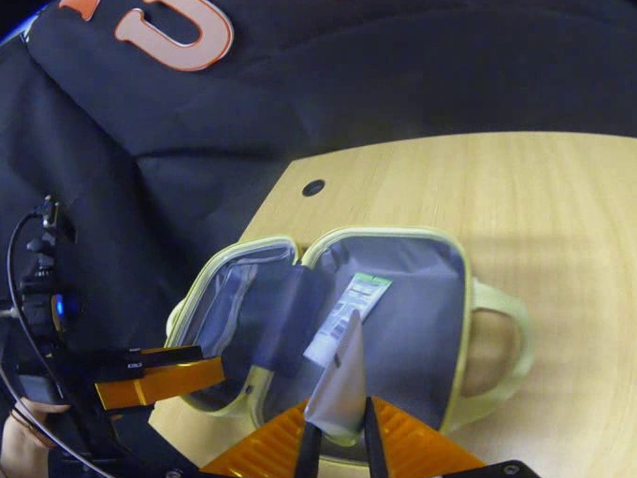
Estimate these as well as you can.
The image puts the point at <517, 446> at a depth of 179mm.
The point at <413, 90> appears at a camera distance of 454mm.
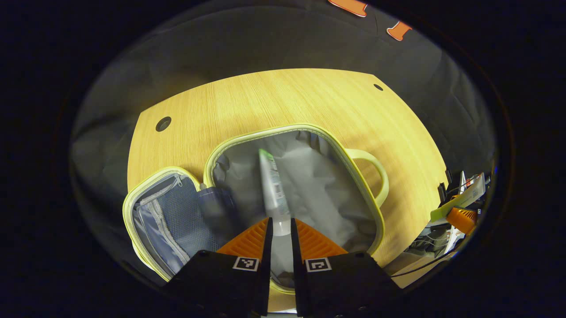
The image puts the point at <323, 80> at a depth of 427mm.
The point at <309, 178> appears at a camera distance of 269mm.
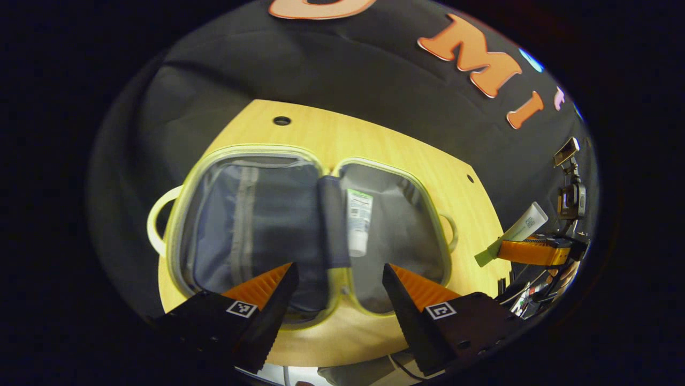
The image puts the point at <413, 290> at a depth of 91mm.
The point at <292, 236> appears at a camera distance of 234mm.
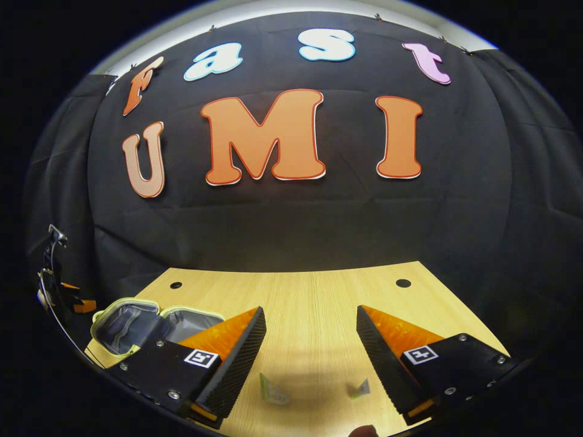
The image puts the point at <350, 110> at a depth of 465mm.
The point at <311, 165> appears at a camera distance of 538mm.
